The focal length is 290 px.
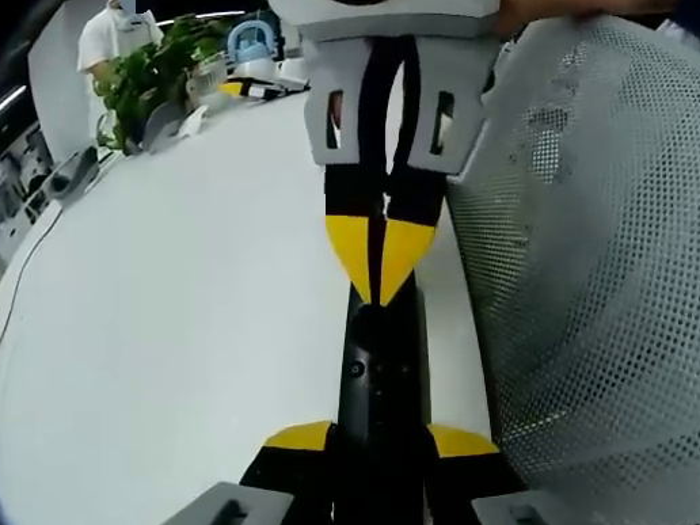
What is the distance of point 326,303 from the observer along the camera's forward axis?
0.170m

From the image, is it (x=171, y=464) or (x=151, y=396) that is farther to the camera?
(x=151, y=396)

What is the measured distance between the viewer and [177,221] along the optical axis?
0.253 meters

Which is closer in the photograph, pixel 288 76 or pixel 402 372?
pixel 402 372

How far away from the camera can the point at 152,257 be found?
8.74 inches

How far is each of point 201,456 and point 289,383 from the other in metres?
0.068

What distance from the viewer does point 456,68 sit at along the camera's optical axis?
8.3 centimetres

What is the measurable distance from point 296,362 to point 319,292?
0.156 ft

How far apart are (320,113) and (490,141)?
14.4 centimetres

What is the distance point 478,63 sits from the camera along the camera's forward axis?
0.258ft

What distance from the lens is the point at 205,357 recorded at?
0.497ft

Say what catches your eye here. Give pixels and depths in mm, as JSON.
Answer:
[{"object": "black remote", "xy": [379, 381], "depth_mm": 116}, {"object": "white counter", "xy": [179, 327], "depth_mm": 167}]

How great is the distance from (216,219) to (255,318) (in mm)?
126

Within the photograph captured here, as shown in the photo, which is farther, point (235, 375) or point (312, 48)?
point (235, 375)

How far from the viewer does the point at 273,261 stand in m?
0.198

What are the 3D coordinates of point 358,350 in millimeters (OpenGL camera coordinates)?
(4, -40, -127)

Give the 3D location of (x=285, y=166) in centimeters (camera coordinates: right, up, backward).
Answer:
(-7.2, 10.4, -29.5)

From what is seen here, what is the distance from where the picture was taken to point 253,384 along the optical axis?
138 millimetres
